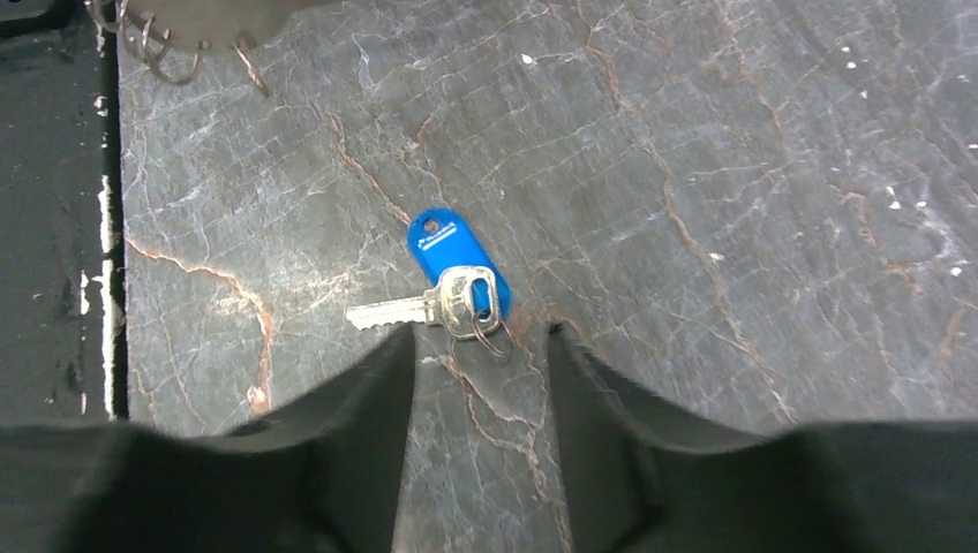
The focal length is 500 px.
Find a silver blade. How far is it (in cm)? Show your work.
Pixel: (396, 311)
Opposite edges: (347, 319), (424, 309)
Size in pixels = √((424 - 347)² + (319 - 309)²) = 78 px
Real size ≈ 2.7 cm
Distance = focal length · real size / size in pixels = 500 · 2.7 / 78 = 17.3 cm
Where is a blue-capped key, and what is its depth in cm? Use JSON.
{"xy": [443, 242], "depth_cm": 17.8}
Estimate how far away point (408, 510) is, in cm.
16.1
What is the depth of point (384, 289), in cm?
17.7
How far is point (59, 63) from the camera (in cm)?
19.3
